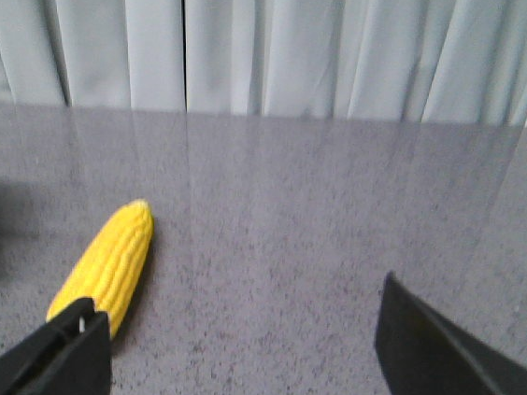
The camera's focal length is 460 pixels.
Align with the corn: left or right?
left
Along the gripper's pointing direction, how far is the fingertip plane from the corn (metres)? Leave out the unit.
0.215
